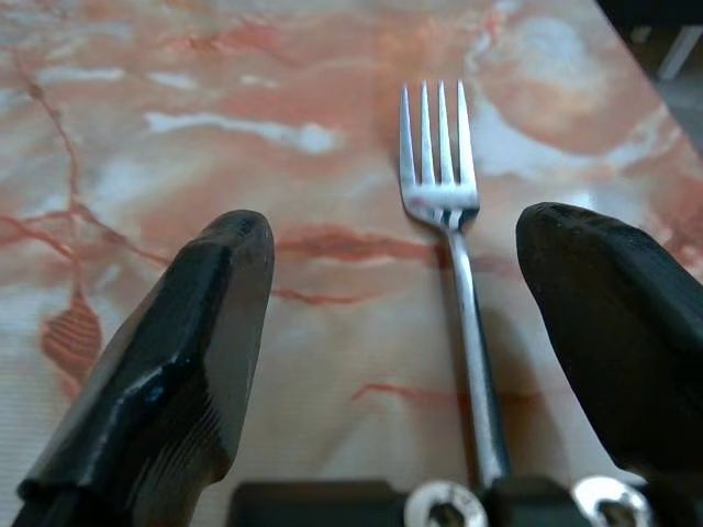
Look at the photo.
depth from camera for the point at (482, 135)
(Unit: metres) roughly 0.151 m
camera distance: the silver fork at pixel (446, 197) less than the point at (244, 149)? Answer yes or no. yes
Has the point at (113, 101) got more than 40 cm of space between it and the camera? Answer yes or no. no
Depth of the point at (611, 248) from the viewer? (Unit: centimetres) roughly 6.9 cm
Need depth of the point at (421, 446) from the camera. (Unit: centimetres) roughly 8.9 cm
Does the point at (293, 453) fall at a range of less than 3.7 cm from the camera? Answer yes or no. no
